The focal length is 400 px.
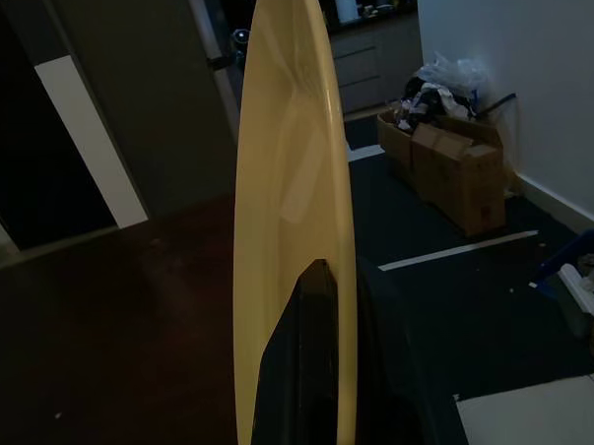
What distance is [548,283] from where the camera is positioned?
1.112 meters

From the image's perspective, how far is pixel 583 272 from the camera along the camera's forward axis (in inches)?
41.59

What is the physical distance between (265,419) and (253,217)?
13.8 cm

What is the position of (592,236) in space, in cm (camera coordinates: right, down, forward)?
(81.3, 3.9, 111.0)

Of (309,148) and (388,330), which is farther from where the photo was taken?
(309,148)

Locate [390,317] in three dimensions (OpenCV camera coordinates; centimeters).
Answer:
(1.8, 1.8, 7.6)

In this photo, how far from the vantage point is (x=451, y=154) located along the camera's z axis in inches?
51.10

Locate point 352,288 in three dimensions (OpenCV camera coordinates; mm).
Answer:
(10, 12, 72)

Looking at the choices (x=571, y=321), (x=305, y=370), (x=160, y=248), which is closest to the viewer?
(x=305, y=370)

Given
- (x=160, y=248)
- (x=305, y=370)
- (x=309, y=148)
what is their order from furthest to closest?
(x=160, y=248) > (x=309, y=148) > (x=305, y=370)

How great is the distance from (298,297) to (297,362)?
0.015 metres

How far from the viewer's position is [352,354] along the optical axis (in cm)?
6.9

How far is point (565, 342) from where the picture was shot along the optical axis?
957 millimetres

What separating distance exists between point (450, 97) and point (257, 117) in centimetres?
150.0

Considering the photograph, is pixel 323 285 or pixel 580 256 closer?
pixel 323 285

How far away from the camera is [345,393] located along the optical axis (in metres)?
0.068

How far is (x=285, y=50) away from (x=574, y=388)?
3.314ft

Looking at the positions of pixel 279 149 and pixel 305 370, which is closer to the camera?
pixel 305 370

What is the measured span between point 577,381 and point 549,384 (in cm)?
5.5

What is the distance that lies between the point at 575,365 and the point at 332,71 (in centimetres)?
108.6

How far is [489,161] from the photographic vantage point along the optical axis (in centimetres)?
125.8

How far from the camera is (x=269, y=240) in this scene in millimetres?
193

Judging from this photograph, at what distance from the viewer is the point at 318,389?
67mm
